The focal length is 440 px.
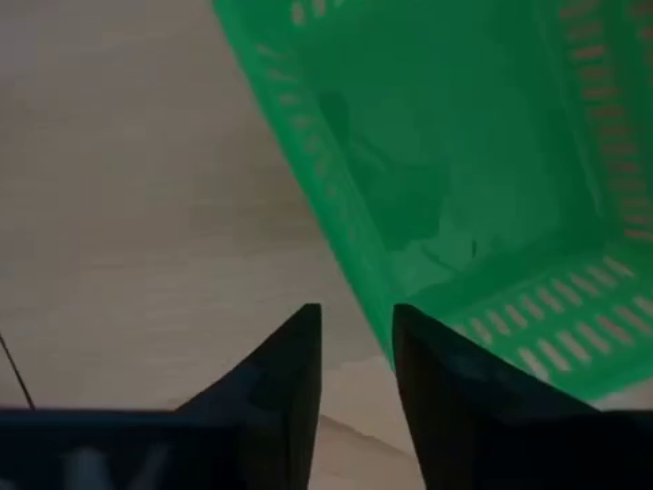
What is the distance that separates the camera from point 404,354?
0.306 feet

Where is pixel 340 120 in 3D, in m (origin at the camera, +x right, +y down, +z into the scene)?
(0.006, -0.049, 0.174)

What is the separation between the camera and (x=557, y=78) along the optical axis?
0.172 m

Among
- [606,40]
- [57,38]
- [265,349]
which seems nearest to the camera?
[265,349]

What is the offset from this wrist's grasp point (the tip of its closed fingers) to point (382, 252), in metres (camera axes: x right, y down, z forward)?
(0.015, -0.017, 0.083)

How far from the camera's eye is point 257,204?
20.1cm

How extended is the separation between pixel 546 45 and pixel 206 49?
13.5cm

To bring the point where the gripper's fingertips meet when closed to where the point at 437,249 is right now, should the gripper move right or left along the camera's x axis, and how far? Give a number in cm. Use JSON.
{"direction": "right", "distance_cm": 3.9}

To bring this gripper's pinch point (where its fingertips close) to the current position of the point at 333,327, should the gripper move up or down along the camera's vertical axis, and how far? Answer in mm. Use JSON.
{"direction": "down", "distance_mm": 24}

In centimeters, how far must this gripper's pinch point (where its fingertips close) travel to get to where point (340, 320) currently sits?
12.5

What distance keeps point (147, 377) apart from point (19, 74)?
0.150 meters

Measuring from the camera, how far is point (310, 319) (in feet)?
0.309

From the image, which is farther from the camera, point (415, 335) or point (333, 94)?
point (333, 94)

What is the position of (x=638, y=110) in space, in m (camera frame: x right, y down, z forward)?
(0.108, -0.046, 0.152)

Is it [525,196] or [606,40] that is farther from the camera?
[525,196]

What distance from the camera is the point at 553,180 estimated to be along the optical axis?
189 millimetres

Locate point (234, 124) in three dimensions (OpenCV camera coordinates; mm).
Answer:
(-40, -52, 192)

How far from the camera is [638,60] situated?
0.143m

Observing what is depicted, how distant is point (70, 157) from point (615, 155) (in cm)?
22.6

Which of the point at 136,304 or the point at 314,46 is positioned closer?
the point at 314,46

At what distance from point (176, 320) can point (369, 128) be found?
0.421 feet

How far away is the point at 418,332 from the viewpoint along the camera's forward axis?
0.087m

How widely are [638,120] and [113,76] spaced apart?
20.1 centimetres

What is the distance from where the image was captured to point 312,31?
16.2cm

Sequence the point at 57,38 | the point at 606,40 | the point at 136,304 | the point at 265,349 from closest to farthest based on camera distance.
the point at 265,349 < the point at 606,40 < the point at 57,38 < the point at 136,304

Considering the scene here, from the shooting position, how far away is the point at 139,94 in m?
0.184

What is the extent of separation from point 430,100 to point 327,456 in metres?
0.205
